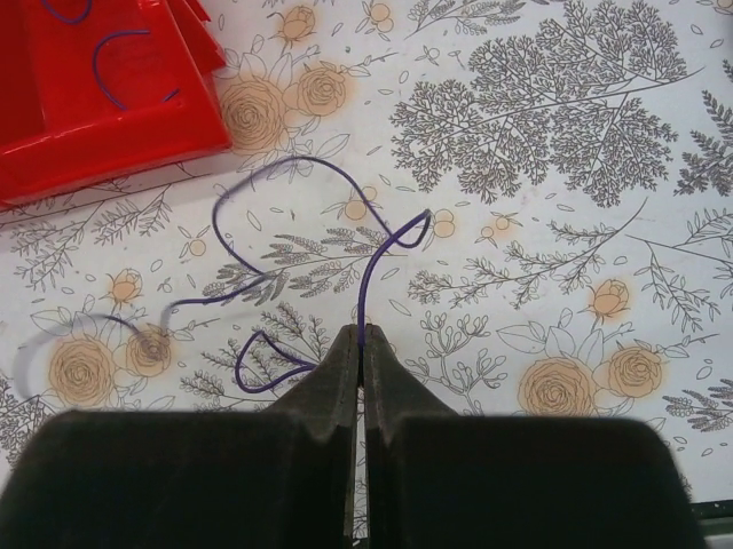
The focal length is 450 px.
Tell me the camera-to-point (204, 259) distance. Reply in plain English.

That's 246mm.

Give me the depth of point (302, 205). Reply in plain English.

242mm.

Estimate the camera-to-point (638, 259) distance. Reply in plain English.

Approximately 229mm.

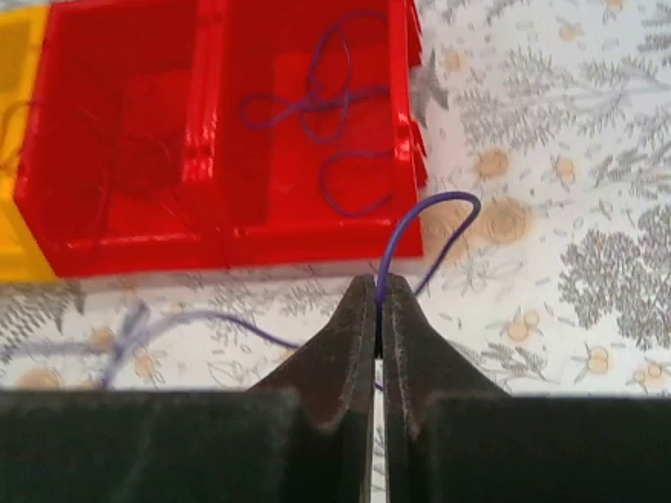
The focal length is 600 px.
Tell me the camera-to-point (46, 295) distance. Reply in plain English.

That's 444mm.

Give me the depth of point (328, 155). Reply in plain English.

405mm.

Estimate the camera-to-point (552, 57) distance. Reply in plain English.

Approximately 383mm.

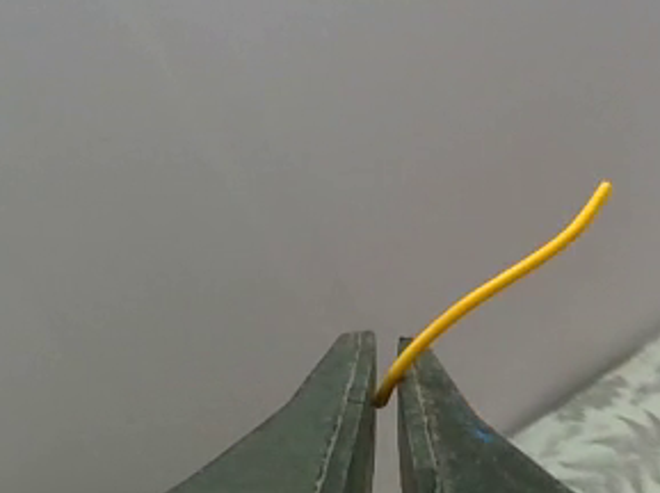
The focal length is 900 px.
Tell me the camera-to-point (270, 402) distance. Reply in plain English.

That's 794mm.

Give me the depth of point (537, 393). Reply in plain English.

882mm.

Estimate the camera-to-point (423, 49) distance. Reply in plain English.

Approximately 724mm.

